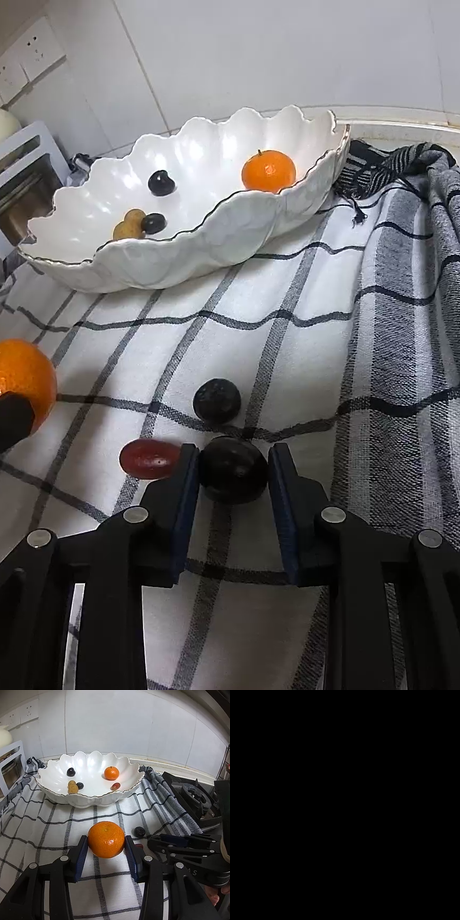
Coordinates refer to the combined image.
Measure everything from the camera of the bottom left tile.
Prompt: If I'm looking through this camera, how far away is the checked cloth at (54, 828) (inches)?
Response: 7.4 inches.

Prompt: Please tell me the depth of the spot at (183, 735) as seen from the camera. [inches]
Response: 14.3 inches.

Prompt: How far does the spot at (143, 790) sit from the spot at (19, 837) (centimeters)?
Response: 34.3 centimeters.

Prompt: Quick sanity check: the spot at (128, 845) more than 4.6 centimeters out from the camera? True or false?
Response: True.

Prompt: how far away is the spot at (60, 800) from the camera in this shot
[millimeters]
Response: 191 millimeters.

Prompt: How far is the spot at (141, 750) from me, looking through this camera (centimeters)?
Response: 41.2 centimeters.

